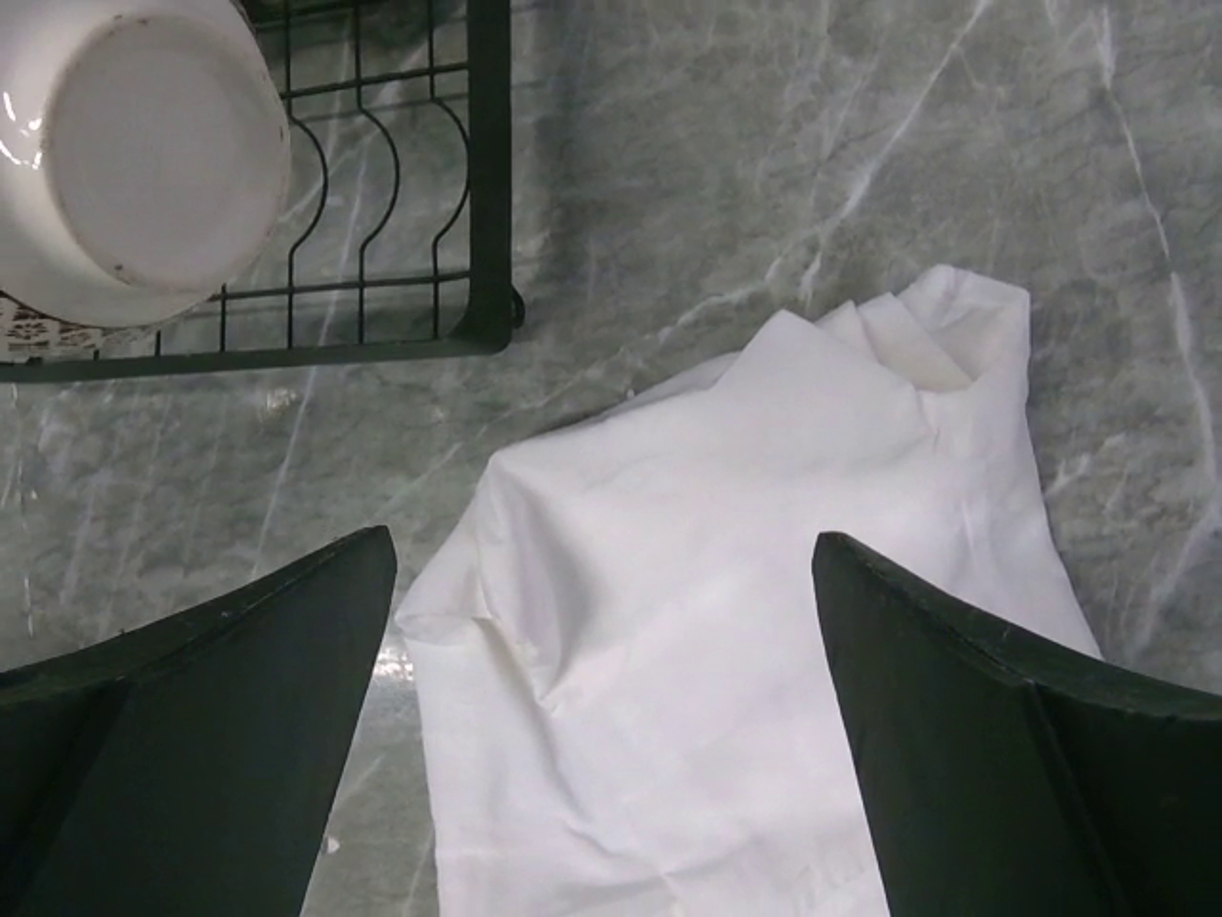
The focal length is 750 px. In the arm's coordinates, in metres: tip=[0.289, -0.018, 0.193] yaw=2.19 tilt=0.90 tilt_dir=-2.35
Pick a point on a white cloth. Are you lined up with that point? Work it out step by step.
White cloth: at (743, 648)
Spot straight below the gripper: (700, 504)
Error right in the picture ≈ 0.016 m
Error up in the picture ≈ -0.060 m
Picture right, in the arm's axes = (cos(yaw), sin(yaw)) = (cos(2.19), sin(2.19)) = (-0.580, 0.814)
Picture up, in the arm's axes = (-sin(yaw), cos(yaw)) = (-0.814, -0.580)
Move = error right * picture right + error up * picture up = 0.016 * (-0.580, 0.814) + (-0.060) * (-0.814, -0.580) = (0.040, 0.048) m
Target = tip + move = (0.289, -0.018) + (0.040, 0.048) = (0.329, 0.030) m
Length of the move = sqrt(0.040^2 + 0.048^2) = 0.062 m
Lined up (within 0.02 m)? 0.062 >= 0.02, so no
